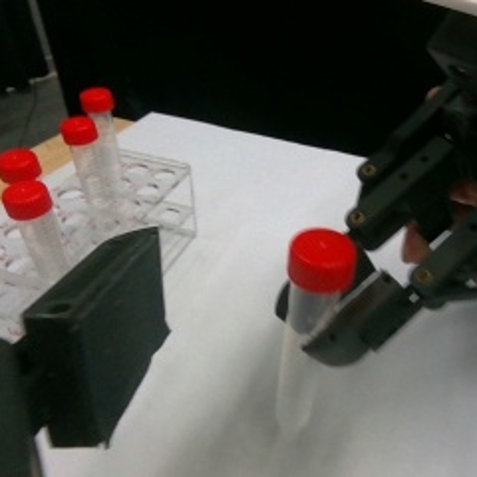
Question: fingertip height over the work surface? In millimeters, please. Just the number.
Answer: 168

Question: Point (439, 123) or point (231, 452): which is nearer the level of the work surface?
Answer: point (231, 452)

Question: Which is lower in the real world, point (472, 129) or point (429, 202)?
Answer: point (429, 202)

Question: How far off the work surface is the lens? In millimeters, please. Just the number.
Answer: 244

